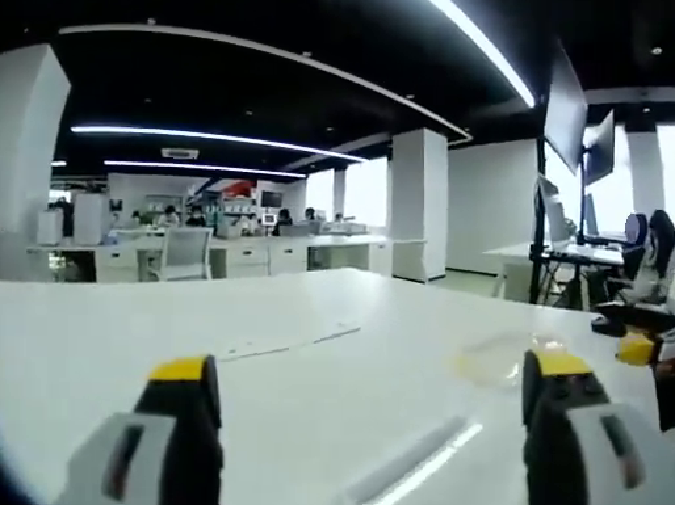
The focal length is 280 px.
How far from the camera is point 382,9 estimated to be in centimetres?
165.3

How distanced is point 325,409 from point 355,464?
0.320 feet

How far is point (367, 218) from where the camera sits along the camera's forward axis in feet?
19.337

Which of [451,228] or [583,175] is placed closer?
[583,175]

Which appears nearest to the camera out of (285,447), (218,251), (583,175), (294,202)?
(285,447)

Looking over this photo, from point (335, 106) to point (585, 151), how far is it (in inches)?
133.53

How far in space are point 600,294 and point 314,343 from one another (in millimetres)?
2144

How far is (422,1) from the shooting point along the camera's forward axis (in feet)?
4.901

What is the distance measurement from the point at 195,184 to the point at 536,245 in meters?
6.550

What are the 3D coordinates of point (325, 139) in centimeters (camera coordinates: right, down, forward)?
(-27.6, -218.3, 506.7)

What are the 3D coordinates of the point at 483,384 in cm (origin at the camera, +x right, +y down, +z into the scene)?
(19.5, 18.9, 31.2)

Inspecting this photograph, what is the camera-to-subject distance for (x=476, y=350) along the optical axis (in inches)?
16.46

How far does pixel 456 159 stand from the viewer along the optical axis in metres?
4.986

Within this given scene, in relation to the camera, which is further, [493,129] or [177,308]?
[493,129]

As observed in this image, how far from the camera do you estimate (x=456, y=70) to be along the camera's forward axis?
2.508 metres

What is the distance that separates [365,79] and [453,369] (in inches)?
129.27

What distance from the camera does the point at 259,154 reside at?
5.549 m

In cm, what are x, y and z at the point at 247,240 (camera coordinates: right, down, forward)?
(-94.9, -11.2, 280.5)

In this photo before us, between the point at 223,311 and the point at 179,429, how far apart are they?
24.93 inches

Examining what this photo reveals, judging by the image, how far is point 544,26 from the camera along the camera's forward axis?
1.294m

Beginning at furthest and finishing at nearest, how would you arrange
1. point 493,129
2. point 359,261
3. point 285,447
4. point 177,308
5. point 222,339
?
1. point 493,129
2. point 359,261
3. point 177,308
4. point 222,339
5. point 285,447

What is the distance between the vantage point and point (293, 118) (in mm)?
4029

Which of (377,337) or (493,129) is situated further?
(493,129)
